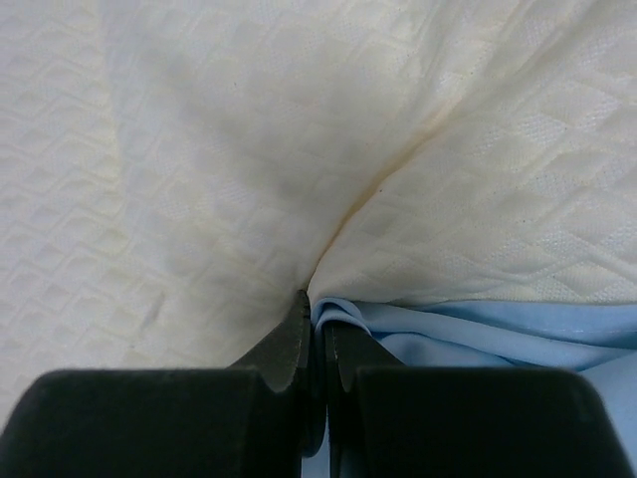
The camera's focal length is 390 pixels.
far object the spot at pixel (349, 341) vs the spot at pixel (327, 305): spot at pixel (327, 305)
far object the spot at pixel (264, 353) vs the spot at pixel (386, 405): spot at pixel (264, 353)
the spot at pixel (601, 459) depth estimate (mm): 28
